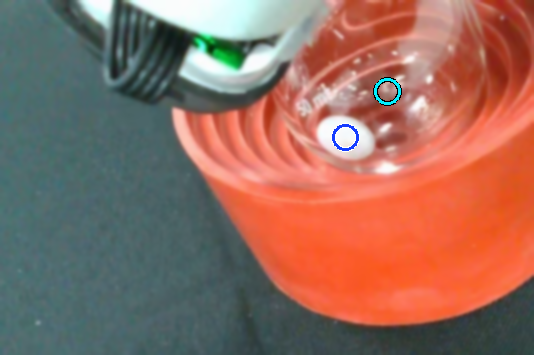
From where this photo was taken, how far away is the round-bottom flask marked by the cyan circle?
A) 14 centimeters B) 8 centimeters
A)
